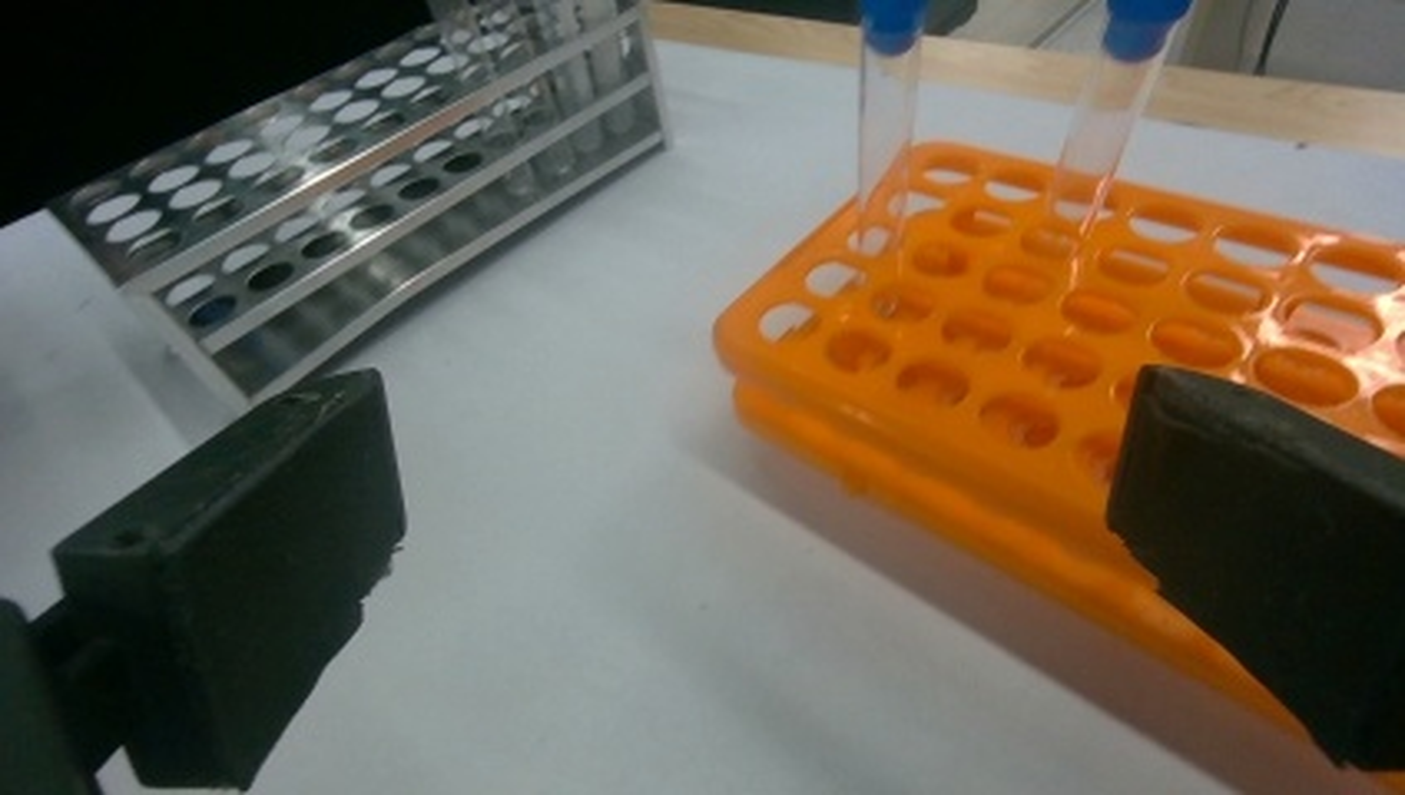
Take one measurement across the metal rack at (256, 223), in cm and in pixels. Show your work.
True size ≈ 23.9 cm
Edges: (141, 308), (651, 53)
Size in the image = √((651 − 141)² + (308 − 53)²) = 570 px
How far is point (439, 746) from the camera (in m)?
0.187
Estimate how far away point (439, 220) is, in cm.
31.3
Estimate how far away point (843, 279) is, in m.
0.221
